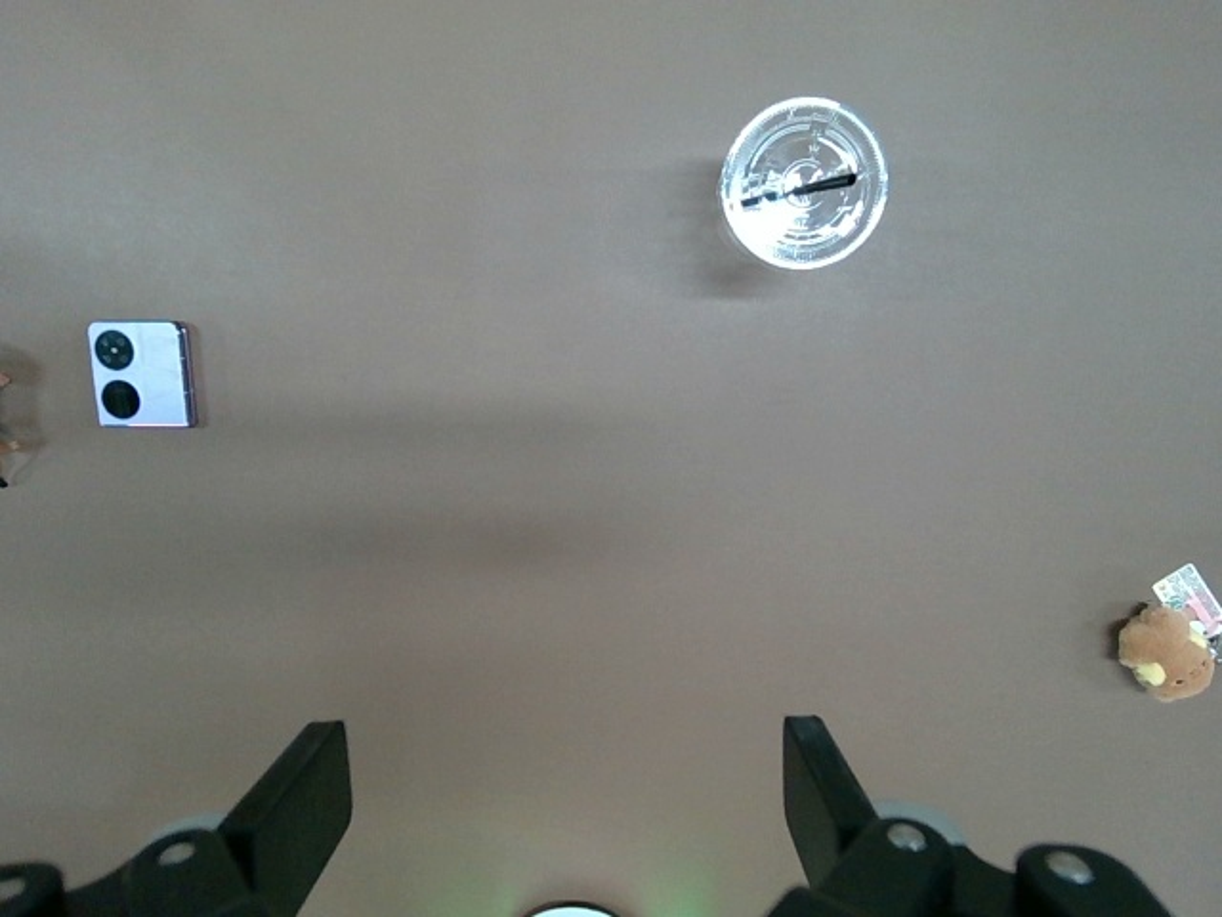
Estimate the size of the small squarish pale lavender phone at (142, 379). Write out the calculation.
Physical size ≈ 8.5 cm
Endpoints: (142, 321), (142, 426)
Apparent size = 426 - 321 = 105 px
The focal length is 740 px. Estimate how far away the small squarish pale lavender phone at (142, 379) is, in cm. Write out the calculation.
Distance from the camera = focal length * physical size / apparent size = 740 * 8.5 / 105 = 59.9 cm
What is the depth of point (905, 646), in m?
0.631
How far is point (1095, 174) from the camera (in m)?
0.552
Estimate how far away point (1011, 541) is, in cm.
61.0
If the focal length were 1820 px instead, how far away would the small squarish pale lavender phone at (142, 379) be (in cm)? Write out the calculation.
Distance from the camera = focal length * physical size / apparent size = 1820 * 8.5 / 105 = 147.3 cm
